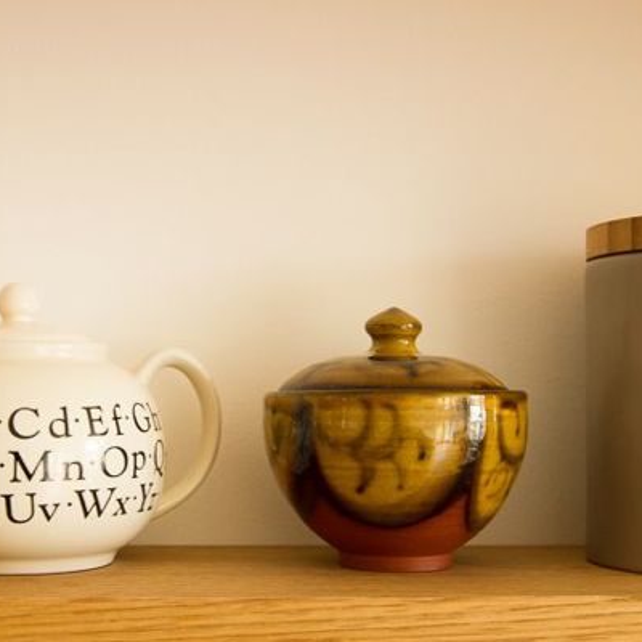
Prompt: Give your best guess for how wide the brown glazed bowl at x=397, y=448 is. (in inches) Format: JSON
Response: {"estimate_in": 3.8}

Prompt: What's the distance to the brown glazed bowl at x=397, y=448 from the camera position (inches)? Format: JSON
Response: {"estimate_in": 20.8}

